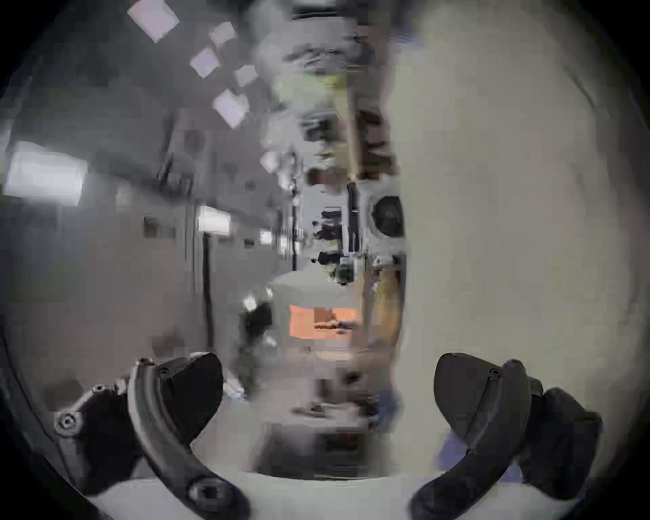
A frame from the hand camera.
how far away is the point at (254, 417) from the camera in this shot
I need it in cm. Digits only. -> 357.8
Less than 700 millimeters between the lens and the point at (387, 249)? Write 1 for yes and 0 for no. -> 0
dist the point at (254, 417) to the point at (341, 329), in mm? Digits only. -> 3396
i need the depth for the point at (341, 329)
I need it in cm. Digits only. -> 342.9
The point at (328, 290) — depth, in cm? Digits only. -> 640.8
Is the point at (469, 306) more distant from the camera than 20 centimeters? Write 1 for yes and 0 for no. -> 1
